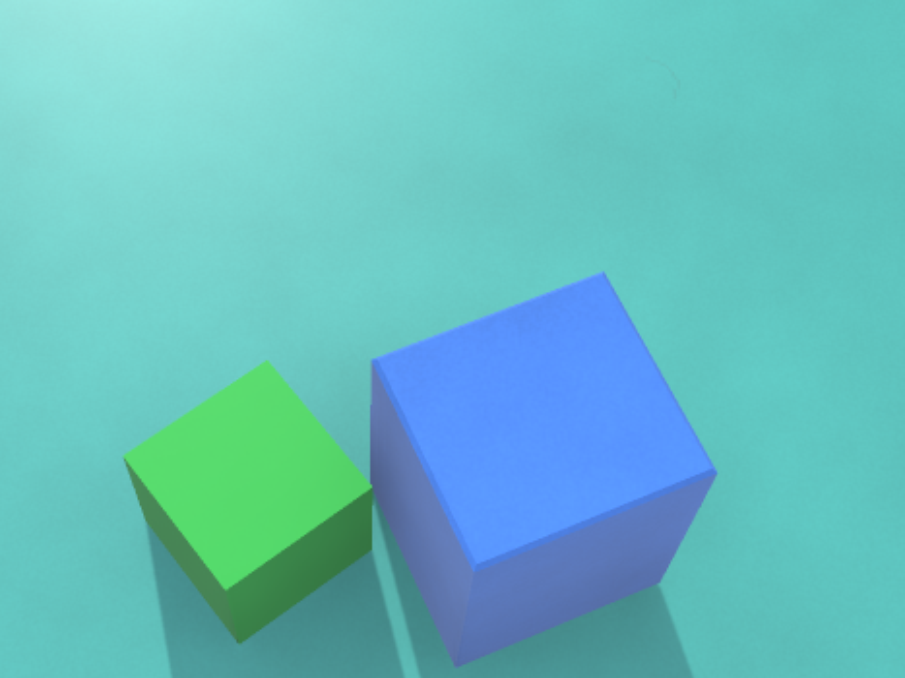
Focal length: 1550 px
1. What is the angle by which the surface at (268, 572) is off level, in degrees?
roughly 89 degrees
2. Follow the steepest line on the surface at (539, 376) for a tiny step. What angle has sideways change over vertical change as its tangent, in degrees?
roughly 90 degrees
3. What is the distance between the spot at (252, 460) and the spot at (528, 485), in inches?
roughly 2.0 inches
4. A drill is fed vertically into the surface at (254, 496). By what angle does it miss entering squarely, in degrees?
roughly 0 degrees
